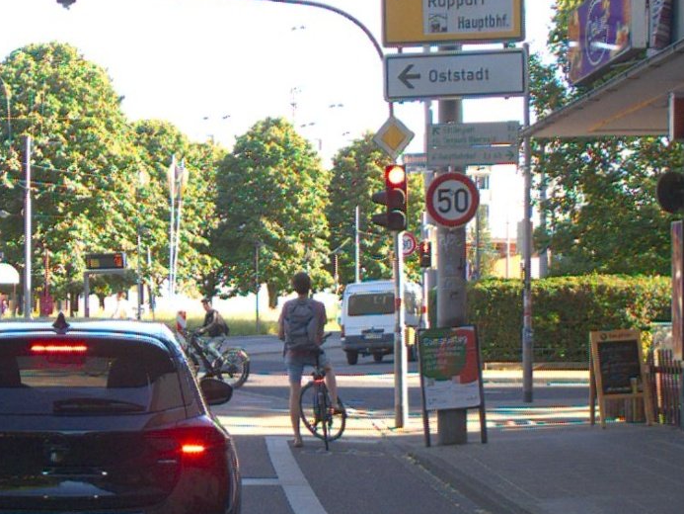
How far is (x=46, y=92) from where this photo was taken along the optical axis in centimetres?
7378

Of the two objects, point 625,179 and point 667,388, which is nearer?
point 667,388

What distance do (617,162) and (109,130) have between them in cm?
3722

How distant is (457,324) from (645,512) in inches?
1092

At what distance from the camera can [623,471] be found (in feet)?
44.6

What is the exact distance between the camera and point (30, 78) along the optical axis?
73373mm

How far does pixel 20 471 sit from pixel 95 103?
6937 cm

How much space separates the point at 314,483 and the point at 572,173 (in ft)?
92.3

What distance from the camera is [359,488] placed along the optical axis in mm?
13658

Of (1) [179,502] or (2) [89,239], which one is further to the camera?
(2) [89,239]

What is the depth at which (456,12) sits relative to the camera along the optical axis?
17930mm

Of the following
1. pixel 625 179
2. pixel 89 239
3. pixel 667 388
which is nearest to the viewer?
pixel 667 388

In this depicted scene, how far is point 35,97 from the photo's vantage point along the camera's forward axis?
239 feet

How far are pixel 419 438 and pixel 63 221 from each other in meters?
58.6

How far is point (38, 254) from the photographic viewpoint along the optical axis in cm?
7475

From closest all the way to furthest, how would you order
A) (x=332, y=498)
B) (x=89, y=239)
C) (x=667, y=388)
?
1. (x=332, y=498)
2. (x=667, y=388)
3. (x=89, y=239)

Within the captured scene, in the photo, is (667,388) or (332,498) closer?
(332,498)

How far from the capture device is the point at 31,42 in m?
76.9

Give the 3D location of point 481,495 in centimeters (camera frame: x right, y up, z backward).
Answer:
(111, -183, -1310)

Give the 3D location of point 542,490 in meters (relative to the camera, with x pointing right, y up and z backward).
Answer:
(1.53, -1.72, -12.57)

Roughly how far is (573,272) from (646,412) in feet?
82.7

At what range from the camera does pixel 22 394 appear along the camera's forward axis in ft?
22.9

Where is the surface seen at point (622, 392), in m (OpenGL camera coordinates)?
(3.32, -1.57, -19.74)
